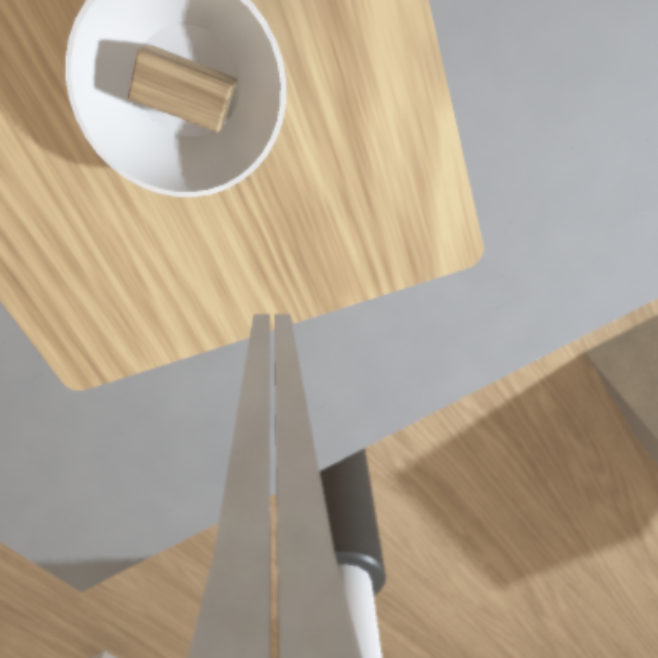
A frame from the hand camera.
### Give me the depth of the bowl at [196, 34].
27.5cm

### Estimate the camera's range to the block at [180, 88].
26.1cm

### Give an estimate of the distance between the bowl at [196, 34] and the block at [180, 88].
4.2cm

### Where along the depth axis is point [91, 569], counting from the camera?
55.5cm

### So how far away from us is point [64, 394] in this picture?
42.1cm

